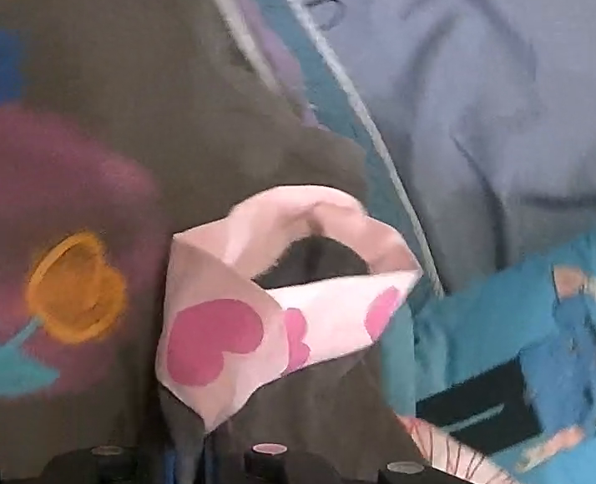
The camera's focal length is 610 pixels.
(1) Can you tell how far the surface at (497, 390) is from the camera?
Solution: Approximately 39.0 centimetres
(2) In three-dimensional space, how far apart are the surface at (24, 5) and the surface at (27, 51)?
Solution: Approximately 1.9 centimetres
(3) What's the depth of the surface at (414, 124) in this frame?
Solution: Approximately 49.4 centimetres
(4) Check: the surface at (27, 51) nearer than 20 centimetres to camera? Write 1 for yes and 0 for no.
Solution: 1
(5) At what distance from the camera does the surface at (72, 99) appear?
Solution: Approximately 17.0 centimetres
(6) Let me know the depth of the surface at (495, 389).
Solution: Approximately 39.0 centimetres
